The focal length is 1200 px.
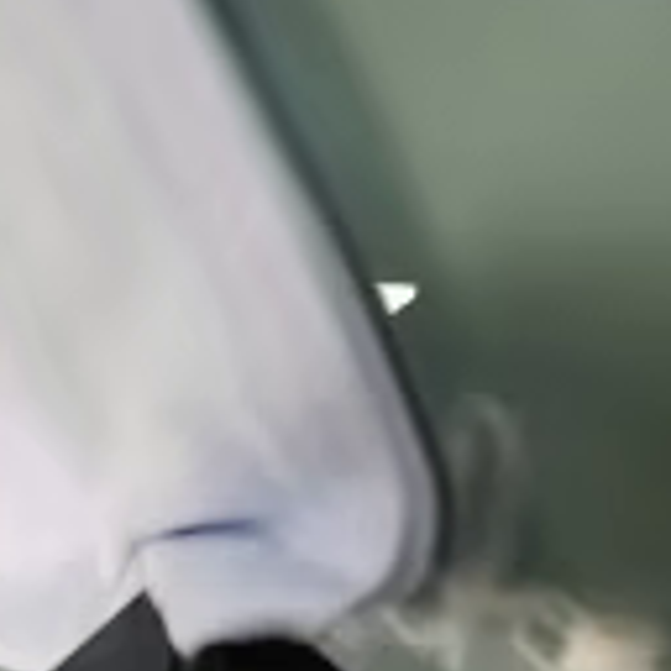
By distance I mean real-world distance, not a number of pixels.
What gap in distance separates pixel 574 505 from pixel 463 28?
56mm

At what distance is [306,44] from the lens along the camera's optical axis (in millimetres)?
113

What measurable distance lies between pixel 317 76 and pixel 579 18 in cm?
2.7

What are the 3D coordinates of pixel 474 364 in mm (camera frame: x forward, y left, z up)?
(128, -14, -3)

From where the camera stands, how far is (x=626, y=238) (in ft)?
0.359

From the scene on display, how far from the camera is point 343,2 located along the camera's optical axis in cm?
10.8

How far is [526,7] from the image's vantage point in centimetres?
9.8

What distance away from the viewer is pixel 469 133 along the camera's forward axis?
10.9cm

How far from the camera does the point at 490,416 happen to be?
5.20 inches

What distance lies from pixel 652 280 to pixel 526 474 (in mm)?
32

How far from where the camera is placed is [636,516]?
0.130 meters

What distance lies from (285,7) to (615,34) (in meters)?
0.031

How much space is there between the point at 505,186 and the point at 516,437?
0.104ft

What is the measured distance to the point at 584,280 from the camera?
115 millimetres

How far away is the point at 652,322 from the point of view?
114 mm

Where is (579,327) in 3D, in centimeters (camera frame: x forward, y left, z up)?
(11.9, -2.3, 0.1)

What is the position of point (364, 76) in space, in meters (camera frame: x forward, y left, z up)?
(0.112, -0.003, 0.024)
